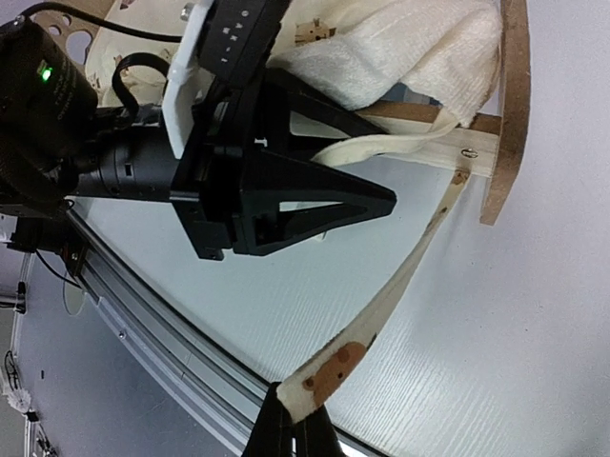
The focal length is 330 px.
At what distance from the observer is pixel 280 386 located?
84 millimetres

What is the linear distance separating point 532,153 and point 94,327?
24.29 inches

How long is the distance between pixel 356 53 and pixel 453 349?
23.0 centimetres

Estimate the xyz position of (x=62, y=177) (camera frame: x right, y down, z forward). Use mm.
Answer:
(-123, -27, 139)

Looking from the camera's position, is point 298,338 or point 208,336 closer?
point 298,338

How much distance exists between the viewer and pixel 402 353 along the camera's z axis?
256mm

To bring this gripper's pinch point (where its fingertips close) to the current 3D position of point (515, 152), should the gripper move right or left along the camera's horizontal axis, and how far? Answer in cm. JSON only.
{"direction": "right", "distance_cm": 9.8}

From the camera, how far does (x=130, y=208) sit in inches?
18.35

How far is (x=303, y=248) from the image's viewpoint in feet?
1.043

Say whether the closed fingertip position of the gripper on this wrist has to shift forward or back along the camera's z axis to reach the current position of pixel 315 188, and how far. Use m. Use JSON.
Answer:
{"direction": "forward", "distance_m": 0.048}

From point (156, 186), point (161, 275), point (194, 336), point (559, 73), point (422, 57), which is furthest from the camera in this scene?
point (161, 275)

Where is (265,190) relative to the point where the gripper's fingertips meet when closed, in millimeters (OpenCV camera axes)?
(-13, -68, 40)

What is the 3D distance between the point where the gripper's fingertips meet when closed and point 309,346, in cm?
20.9

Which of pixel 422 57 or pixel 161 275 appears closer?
pixel 422 57

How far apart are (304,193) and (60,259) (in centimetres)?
63.8

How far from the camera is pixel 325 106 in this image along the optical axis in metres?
0.169

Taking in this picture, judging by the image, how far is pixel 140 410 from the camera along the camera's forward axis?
0.363m

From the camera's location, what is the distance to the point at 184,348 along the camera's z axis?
1.138 feet

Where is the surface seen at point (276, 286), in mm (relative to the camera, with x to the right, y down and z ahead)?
(-22, 57, 323)

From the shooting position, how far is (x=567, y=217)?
212mm

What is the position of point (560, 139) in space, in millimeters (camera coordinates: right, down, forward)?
(238, -81, 223)

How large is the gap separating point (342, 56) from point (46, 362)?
77.7 centimetres

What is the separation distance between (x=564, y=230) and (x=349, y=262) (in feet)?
0.646

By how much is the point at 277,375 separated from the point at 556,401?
0.260m

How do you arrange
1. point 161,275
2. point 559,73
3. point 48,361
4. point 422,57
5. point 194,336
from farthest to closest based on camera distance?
point 48,361 > point 161,275 > point 194,336 > point 559,73 > point 422,57

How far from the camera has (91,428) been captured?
41.5 centimetres

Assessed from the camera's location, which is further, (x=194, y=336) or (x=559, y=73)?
(x=194, y=336)
